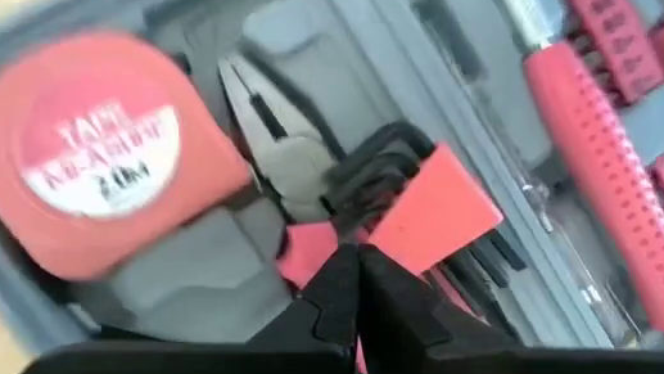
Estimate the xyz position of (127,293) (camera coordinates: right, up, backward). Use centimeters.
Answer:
(-5.4, -2.8, -10.6)

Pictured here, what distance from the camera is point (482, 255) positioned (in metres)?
0.138

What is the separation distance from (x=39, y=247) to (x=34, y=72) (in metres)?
0.042

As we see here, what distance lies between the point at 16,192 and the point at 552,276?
0.163 metres

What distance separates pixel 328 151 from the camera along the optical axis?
0.126 meters

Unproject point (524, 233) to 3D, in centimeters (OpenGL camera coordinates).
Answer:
(6.6, -1.6, -14.7)

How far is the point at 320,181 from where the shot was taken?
0.404ft

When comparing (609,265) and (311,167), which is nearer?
(311,167)

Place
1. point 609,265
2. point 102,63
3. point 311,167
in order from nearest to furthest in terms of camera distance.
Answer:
1. point 102,63
2. point 311,167
3. point 609,265

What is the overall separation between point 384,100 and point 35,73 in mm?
96

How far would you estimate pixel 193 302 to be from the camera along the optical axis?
0.109m

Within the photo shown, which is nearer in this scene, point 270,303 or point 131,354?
point 131,354

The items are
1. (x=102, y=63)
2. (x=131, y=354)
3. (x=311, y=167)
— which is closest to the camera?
(x=131, y=354)

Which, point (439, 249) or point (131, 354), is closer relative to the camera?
point (131, 354)

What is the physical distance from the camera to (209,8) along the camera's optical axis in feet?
0.417

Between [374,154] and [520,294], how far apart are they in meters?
0.070

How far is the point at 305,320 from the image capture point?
0.066 m

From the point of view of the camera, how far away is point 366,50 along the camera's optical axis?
135mm

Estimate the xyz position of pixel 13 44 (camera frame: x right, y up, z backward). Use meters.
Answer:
(-0.088, 0.039, -0.110)

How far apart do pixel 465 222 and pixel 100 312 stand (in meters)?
0.105

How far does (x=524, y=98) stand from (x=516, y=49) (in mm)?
17

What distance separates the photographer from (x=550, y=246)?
14.9 cm

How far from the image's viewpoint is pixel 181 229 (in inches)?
4.32
